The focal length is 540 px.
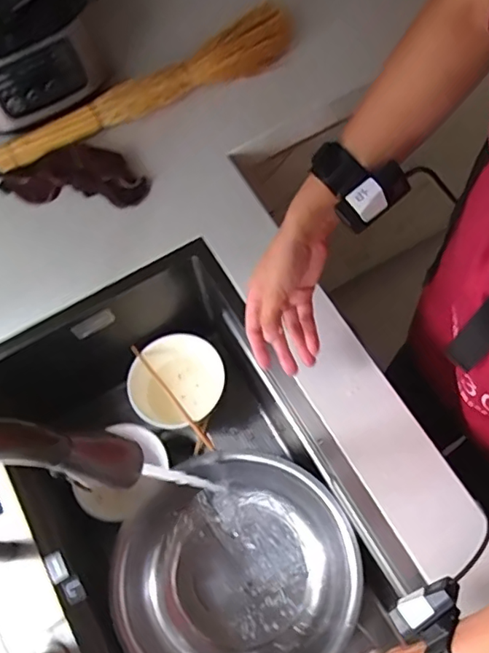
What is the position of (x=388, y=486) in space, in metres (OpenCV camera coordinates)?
(0.171, 0.193, 0.612)

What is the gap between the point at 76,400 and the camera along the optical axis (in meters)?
0.86

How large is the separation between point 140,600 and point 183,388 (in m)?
0.34

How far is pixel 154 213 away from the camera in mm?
816

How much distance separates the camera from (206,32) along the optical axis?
3.722 ft

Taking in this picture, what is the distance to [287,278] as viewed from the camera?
561 mm

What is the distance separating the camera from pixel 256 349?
628mm

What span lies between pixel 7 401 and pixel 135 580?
318 mm

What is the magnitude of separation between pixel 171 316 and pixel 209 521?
0.33 metres

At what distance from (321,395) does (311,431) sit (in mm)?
47

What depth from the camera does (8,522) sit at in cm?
64.8

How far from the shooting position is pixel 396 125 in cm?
51.1

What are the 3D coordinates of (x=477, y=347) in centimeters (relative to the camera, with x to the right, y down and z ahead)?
(21.7, 2.2, 48.9)

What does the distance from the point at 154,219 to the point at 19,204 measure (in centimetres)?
20.3

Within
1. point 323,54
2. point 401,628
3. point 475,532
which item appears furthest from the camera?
point 323,54

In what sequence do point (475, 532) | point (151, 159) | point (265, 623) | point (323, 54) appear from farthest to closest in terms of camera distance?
point (323, 54) > point (151, 159) > point (265, 623) > point (475, 532)

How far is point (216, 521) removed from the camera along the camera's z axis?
2.620 feet

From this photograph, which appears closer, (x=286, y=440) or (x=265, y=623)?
(x=265, y=623)

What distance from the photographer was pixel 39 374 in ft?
2.62

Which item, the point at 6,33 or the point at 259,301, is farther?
the point at 6,33

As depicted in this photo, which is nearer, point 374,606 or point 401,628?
point 401,628

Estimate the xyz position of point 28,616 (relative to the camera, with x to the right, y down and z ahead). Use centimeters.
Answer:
(-25.0, 33.8, 59.7)

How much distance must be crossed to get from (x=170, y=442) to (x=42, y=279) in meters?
0.34
